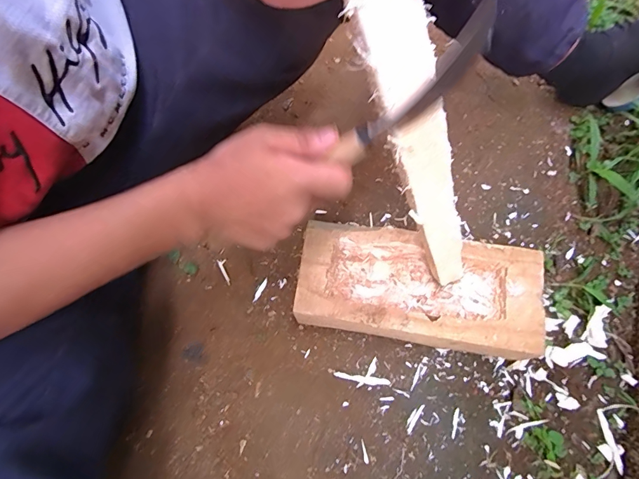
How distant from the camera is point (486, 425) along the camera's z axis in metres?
0.437

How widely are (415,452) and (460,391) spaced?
8.4cm

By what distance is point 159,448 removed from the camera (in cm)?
43.2

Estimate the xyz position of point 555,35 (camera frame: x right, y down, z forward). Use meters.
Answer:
(0.264, -0.228, 0.445)

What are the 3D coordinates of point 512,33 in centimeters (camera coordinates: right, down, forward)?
(21.2, -22.6, 43.6)

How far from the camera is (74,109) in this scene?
256 millimetres

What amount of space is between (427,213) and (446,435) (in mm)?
244

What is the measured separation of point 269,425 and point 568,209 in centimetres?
46.1

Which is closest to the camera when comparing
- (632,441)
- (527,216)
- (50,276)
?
(50,276)

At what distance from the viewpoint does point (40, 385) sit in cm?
29.0

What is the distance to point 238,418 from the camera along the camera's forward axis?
1.461 feet

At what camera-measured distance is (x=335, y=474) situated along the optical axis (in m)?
0.415

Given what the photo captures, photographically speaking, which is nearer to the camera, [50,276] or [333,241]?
[50,276]

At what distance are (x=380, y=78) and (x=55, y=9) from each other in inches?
7.98

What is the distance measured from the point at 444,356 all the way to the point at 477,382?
4.7 centimetres

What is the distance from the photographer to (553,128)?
0.584 m

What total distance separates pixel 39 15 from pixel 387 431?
1.487 ft

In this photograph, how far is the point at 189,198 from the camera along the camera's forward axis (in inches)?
11.27

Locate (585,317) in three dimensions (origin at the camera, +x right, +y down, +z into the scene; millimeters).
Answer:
(312, 91, 466)

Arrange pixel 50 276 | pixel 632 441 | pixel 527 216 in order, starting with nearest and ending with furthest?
1. pixel 50 276
2. pixel 632 441
3. pixel 527 216

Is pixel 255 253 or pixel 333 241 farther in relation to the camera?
pixel 255 253

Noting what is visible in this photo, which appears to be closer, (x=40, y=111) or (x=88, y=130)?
(x=40, y=111)

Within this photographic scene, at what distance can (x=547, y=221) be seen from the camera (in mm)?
517
